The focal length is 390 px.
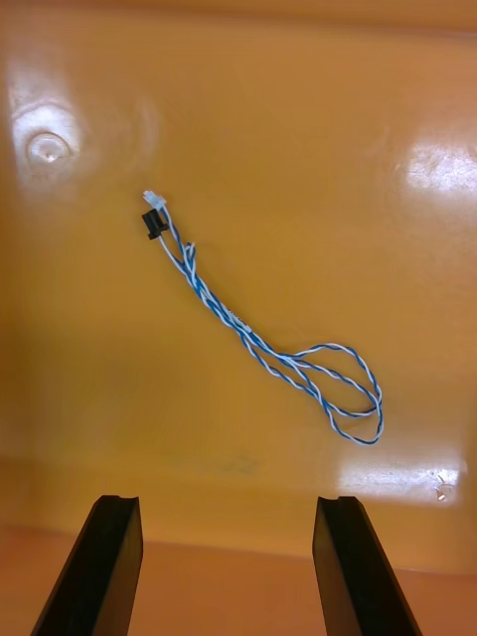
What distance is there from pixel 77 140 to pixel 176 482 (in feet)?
0.589

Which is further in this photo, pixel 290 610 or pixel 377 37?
pixel 290 610

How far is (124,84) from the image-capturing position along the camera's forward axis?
0.156 m

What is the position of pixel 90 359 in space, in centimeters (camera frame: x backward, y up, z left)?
(-19.7, -2.1, 7.0)

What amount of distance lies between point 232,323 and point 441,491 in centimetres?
15.1

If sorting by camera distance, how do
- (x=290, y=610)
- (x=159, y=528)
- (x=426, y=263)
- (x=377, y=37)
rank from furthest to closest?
(x=159, y=528), (x=290, y=610), (x=426, y=263), (x=377, y=37)

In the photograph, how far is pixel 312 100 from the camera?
154 millimetres

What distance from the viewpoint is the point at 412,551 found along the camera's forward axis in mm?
229

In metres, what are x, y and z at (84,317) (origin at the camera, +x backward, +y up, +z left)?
(-0.190, 0.000, 0.070)

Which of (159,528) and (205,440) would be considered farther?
(159,528)

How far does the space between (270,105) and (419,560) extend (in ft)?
0.856

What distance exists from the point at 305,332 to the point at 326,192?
64mm

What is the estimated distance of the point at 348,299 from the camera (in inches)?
7.08

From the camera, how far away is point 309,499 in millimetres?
219

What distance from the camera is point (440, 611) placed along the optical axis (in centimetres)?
21.7

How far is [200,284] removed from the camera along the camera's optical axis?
0.179m

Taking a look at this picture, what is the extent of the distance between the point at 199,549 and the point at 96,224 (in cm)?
19.5

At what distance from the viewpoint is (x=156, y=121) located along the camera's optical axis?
0.160 m

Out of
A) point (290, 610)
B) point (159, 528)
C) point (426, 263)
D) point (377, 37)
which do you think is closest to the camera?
point (377, 37)

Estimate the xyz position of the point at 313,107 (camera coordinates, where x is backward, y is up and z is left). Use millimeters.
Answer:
(-155, 84, -33)

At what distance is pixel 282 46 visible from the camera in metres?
0.149

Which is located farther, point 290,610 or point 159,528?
point 159,528

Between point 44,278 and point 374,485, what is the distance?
0.202m
